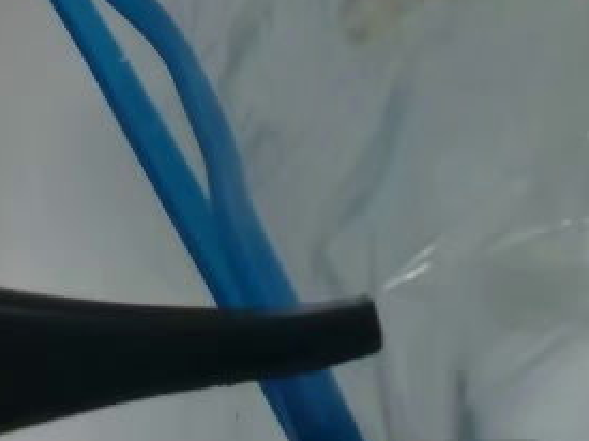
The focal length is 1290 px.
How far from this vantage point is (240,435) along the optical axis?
41.5 cm

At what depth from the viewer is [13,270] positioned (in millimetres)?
501

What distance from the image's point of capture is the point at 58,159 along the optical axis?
1.593 feet

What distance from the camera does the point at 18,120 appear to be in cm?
50.6

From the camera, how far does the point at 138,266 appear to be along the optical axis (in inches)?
17.62

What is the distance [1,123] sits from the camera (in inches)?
20.25
